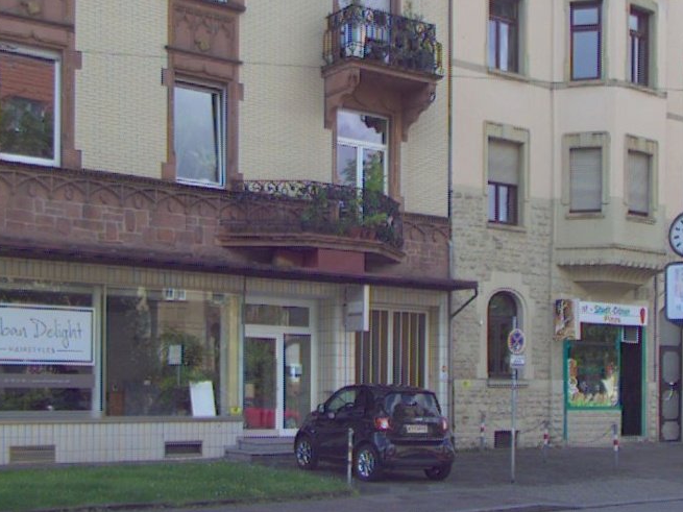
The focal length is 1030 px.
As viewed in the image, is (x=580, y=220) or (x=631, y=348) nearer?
(x=580, y=220)

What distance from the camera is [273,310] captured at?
924 inches

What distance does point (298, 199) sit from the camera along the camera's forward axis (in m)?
21.2

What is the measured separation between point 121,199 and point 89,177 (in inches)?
28.5

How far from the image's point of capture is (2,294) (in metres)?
21.0

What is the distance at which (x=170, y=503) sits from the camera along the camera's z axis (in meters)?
12.2

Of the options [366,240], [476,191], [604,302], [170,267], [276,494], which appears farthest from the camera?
[604,302]

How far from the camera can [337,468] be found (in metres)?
17.0

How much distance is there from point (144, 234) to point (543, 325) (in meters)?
10.9

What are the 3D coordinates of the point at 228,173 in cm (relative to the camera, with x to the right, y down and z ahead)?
(-223, -153, 2025)

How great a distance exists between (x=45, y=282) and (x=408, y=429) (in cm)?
710

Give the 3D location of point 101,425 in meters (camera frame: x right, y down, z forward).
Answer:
(-4.33, 2.94, 18.05)

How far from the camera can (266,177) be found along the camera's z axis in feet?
68.4

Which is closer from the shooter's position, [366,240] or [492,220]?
[366,240]

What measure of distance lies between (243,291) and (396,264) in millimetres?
3720

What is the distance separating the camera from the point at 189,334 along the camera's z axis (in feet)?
84.2

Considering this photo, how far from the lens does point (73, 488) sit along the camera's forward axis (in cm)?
1203

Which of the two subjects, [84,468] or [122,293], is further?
[122,293]

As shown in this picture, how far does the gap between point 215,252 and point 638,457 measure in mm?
9627

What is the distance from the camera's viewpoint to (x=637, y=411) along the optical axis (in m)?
27.5

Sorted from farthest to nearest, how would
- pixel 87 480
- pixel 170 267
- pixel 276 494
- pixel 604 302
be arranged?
pixel 604 302, pixel 170 267, pixel 276 494, pixel 87 480

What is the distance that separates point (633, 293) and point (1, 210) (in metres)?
17.0

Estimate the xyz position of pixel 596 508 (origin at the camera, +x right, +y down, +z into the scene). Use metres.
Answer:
(3.36, 3.21, 13.58)
